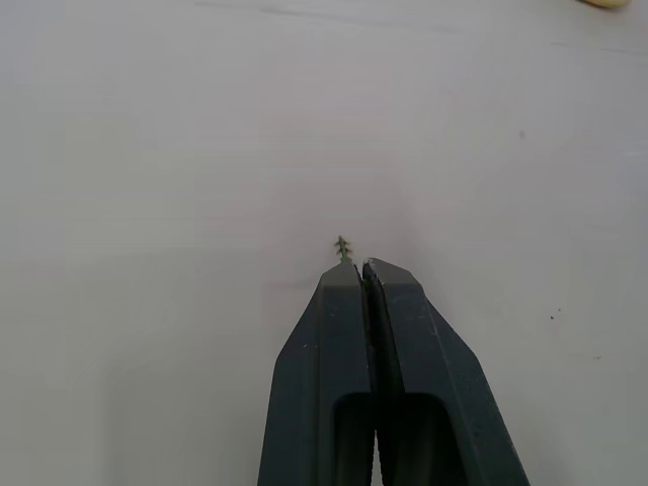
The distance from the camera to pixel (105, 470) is 3.1 inches.
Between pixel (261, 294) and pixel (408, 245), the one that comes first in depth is pixel (261, 294).
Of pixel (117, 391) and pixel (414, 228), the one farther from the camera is pixel (414, 228).
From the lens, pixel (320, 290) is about 2.9 inches away.
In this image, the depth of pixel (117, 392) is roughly 3.3 inches.
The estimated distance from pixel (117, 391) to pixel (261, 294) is 1.5 inches.
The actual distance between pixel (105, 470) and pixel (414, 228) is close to 4.2 inches.
